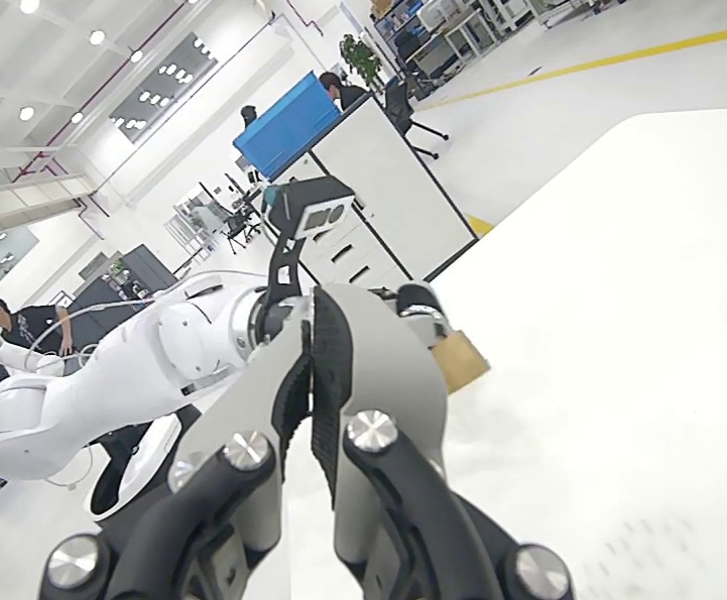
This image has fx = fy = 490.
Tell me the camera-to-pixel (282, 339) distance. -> 12.4cm
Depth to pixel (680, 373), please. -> 32.0cm
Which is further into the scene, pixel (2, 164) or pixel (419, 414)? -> pixel (2, 164)
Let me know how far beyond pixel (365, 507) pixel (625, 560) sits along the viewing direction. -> 16.5cm
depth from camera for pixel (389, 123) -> 221.3cm
